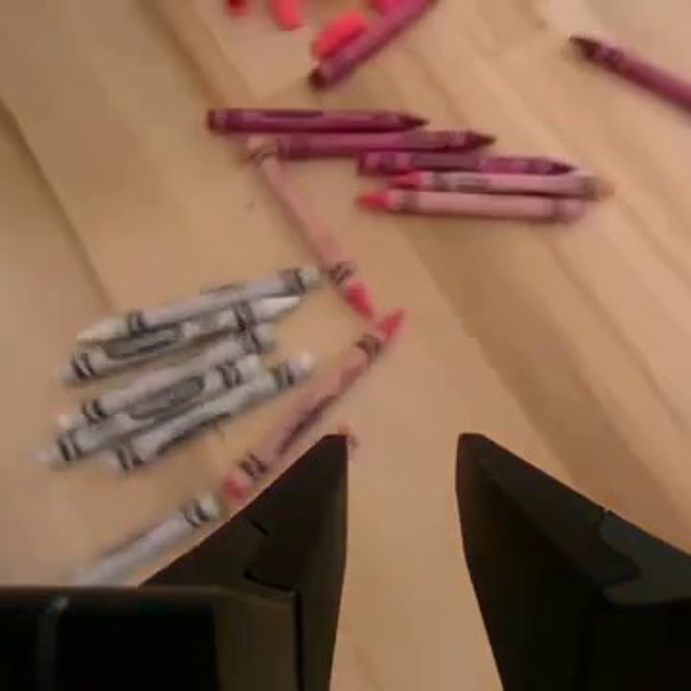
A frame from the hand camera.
Query: to get to the dark red crayon at column 248, row 121, which way does the gripper go and how far on each axis
Options: right by 5.4 cm; down by 5.3 cm; forward by 17.9 cm | left by 5.4 cm; up by 5.3 cm; forward by 17.9 cm | right by 5.4 cm; up by 5.3 cm; forward by 17.9 cm | left by 5.4 cm; down by 5.3 cm; forward by 17.9 cm
Result: left by 5.4 cm; up by 5.3 cm; forward by 17.9 cm
Query: Depth of the pink-red crayon at column 632, row 68 from the viewer?
Options: 27.6 cm | 8.0 cm | 14.9 cm
Result: 27.6 cm
Query: Is the pink-red crayon at column 632, row 68 found on the right side of the jaws from the camera's view?
Options: No | Yes
Result: Yes
Query: How far to go forward till I'm level with the pink crayon at column 388, row 200?
Options: 15.9 cm | 23.1 cm | 33.7 cm | 10.9 cm
Result: 15.9 cm
